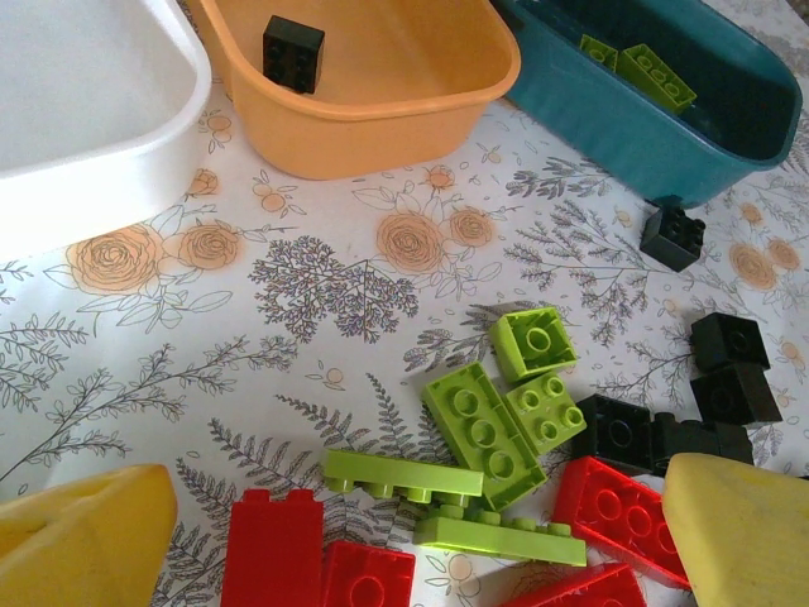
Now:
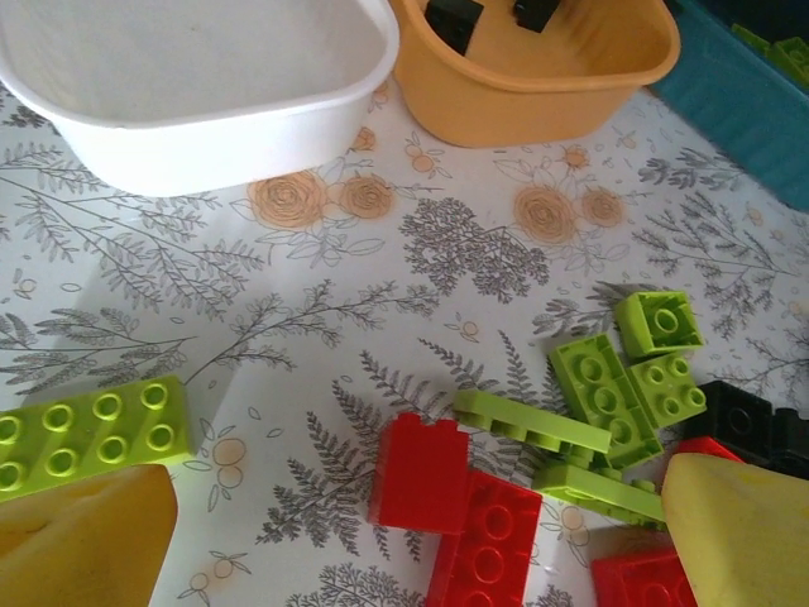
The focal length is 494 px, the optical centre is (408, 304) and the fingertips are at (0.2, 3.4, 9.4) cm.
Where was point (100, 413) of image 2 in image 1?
out of view
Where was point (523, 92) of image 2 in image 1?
[359, 121]
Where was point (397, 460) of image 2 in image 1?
[239, 549]
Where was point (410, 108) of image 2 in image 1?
[253, 145]
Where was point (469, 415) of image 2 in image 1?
[328, 479]
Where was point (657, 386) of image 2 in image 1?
[533, 410]
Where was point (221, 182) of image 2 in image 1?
[31, 249]
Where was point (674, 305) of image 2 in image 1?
[546, 322]
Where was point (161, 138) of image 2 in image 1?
out of view
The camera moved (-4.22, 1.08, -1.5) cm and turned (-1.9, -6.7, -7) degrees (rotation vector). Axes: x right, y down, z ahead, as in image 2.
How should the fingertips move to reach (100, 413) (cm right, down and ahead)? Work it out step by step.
Match in image 1: out of view, so can't triangulate
Depth ≈ 17.7 cm
Right of the camera ≈ -11.2 cm
Down from the camera ≈ 4.0 cm
From the fingertips = (right, down, depth) - fingertips = (-11.2, 4.0, 17.7) - (0.2, 3.4, 9.4) = (-11.4, 0.6, 8.3) cm
Between the fingers? no
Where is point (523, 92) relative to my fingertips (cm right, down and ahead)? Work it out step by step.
Match in image 1: (359, 121)
Lens distortion: small
With the camera's turn undone = (359, 121) rotated by (1.9, 6.7, 7) degrees = (440, 101)
Parallax in x = 440 - 523 = -83 px
Pixels from centre = 440 - 408 = 32 px
Depth = (focal length · move right - pixels from centre · move ahead) / parallax = (494 · (-4.22) - 32 · (-1.5)) / (-83) = (-2084.68 - (-48)) / (-83) = -2036.68 / (-83) = 24.5 cm
Right of the camera = (x - centre x) · depth / focal length = (523 - 408) · 24.5 / 494 = 5.7 cm
Down from the camera = (y - centre y) · depth / focal length = (92 - 304) · 24.5 / 494 = -10.5 cm
From the fingertips = (right, down, depth) - fingertips = (5.7, -10.5, 24.5) - (0.2, 3.4, 9.4) = (5.5, -13.9, 15.1) cm
Between the fingers? no
